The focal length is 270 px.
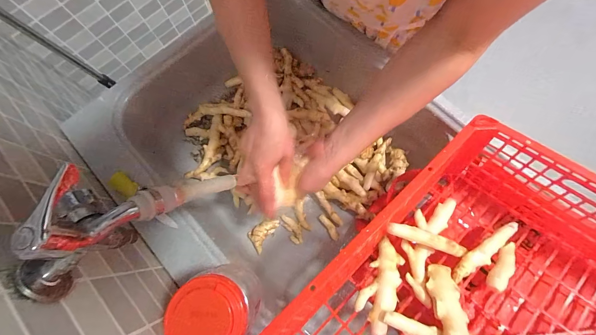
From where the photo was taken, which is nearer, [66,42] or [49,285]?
[49,285]

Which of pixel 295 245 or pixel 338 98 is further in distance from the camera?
pixel 338 98

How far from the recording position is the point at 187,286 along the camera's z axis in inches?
11.51

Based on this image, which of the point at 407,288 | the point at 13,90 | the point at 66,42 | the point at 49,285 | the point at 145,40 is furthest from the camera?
the point at 145,40

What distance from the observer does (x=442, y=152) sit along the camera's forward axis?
347 millimetres

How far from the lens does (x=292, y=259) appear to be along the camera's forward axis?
0.563 metres

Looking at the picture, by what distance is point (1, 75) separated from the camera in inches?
17.76

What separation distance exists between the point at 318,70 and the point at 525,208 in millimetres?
492

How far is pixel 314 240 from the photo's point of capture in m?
0.581

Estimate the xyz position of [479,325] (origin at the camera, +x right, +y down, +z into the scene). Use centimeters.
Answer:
(24.4, 21.2, 35.6)

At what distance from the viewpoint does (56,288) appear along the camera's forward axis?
0.229 meters

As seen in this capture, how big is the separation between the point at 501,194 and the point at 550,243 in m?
0.091

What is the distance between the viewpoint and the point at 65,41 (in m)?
0.732

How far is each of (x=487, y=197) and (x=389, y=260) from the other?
20.1 centimetres

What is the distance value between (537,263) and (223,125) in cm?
62.5

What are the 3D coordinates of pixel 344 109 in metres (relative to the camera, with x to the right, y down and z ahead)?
(0.112, -0.140, 0.641)

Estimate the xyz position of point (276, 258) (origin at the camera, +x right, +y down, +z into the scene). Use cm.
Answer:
(-4.6, 19.2, 55.9)

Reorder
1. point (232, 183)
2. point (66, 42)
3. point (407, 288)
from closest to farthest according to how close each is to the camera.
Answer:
point (232, 183), point (407, 288), point (66, 42)

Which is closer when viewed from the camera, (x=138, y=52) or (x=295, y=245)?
(x=295, y=245)

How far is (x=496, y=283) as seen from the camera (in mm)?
363

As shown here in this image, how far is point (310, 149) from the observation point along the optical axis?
438 mm

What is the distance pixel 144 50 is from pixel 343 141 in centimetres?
85.4

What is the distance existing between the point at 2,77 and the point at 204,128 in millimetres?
345
